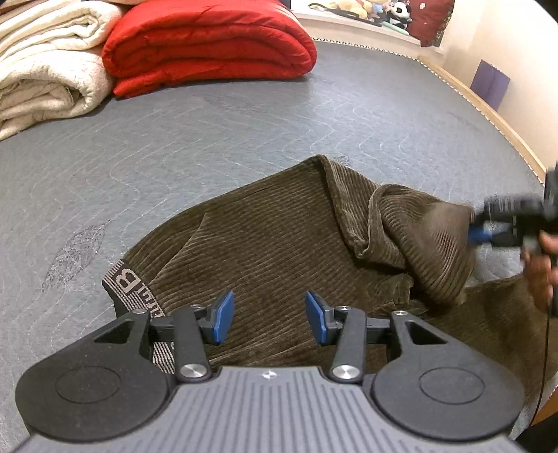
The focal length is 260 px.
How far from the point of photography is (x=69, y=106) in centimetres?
49.0

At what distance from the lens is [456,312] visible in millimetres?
278

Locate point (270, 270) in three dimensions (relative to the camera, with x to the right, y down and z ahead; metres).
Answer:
(0.000, 0.042, 0.299)

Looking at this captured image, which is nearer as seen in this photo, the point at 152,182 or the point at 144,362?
the point at 144,362

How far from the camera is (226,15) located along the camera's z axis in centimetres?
44.6

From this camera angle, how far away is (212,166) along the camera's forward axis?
0.425 metres

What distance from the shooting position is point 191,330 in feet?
0.277

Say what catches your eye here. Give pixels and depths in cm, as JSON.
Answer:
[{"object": "folded red blanket", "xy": [209, 42], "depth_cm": 50.7}, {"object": "waistband", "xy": [129, 282], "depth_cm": 26.1}, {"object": "pants", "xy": [279, 244], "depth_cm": 32.0}, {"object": "grey quilted mattress", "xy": [209, 139], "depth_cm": 46.8}]

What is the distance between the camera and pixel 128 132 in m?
0.478

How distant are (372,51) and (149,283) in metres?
1.404

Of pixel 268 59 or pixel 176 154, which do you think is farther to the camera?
pixel 268 59

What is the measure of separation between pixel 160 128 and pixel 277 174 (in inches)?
11.51

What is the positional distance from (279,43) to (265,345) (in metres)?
0.665

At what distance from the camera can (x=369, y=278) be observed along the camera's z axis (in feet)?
0.984

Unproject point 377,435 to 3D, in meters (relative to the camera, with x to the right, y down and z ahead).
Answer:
(0.022, 0.042, 0.039)

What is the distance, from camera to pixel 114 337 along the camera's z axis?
7.6 cm

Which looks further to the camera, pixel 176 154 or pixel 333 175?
pixel 176 154

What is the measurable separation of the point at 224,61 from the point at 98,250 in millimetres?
561
